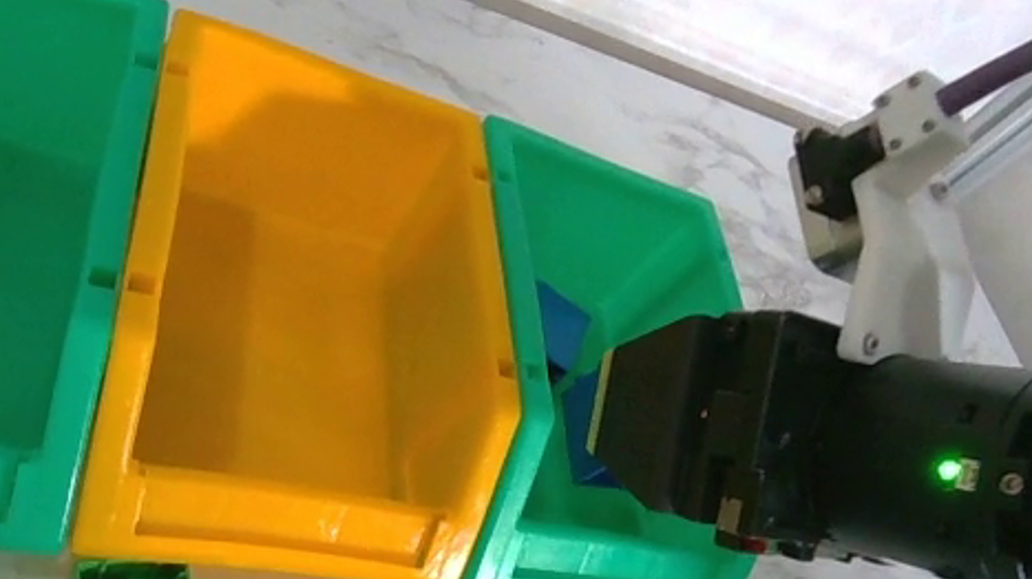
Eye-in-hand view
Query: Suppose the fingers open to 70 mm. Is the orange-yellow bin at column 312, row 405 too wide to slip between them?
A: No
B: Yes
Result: B
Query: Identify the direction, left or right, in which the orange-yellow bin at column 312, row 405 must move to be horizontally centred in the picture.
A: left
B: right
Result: B
